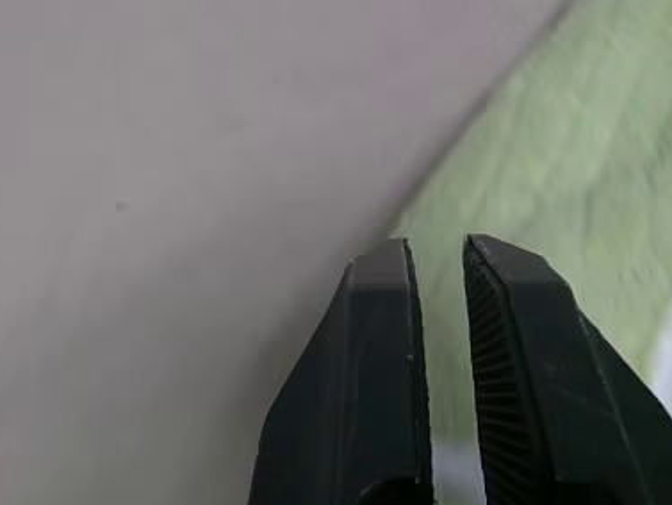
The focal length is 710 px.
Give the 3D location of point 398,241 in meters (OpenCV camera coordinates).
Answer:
(0.009, -0.002, 0.098)

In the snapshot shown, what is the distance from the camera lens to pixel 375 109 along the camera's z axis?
19.9 cm

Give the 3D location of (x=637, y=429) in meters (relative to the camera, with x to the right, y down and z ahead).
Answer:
(0.028, 0.016, 0.064)

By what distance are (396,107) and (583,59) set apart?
2.06 inches

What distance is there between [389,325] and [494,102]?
12.4cm

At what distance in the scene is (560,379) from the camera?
0.067 m

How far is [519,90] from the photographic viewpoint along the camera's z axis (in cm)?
17.8

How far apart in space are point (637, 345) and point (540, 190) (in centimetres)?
4.1

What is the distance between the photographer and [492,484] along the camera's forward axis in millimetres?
80

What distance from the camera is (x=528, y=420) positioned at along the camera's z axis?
65 millimetres

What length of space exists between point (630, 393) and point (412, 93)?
145 mm

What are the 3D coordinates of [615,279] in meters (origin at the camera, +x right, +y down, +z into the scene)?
(0.061, 0.006, 0.150)

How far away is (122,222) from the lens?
0.198m

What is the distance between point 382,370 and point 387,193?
0.118 meters

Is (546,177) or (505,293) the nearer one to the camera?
(505,293)

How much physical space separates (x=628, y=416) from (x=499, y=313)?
0.055ft

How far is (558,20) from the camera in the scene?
7.78 inches

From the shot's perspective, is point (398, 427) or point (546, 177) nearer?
point (398, 427)

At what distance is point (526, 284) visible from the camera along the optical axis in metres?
0.078

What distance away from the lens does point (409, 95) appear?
7.83 inches
